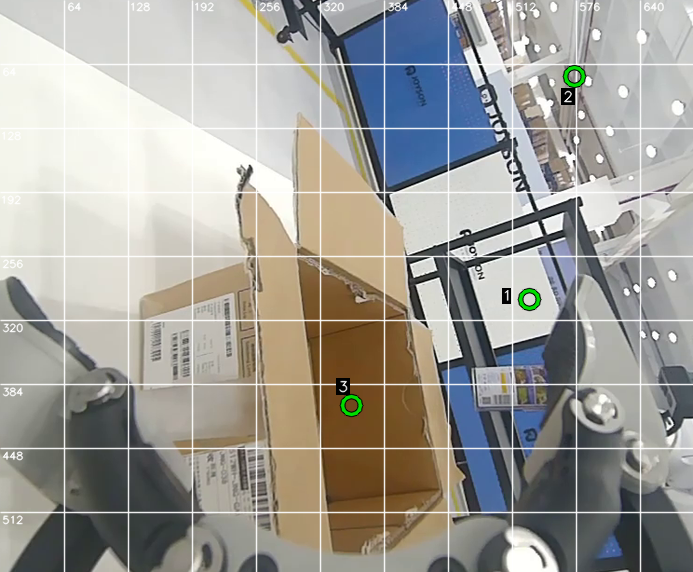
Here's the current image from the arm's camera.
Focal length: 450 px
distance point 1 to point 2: 4.1m
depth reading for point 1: 3.1m
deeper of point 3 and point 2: point 2
